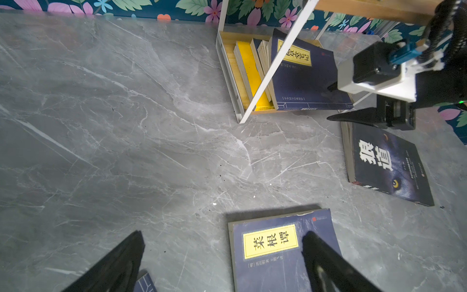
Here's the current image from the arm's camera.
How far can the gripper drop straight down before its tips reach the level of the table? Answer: about 160 mm
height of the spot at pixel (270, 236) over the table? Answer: about 15 mm
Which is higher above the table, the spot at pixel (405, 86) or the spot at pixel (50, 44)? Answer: the spot at pixel (405, 86)
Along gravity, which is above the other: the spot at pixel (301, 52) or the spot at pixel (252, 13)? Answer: the spot at pixel (301, 52)
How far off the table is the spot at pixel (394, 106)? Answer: about 148 mm
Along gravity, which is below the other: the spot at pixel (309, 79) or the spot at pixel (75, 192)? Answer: the spot at pixel (75, 192)
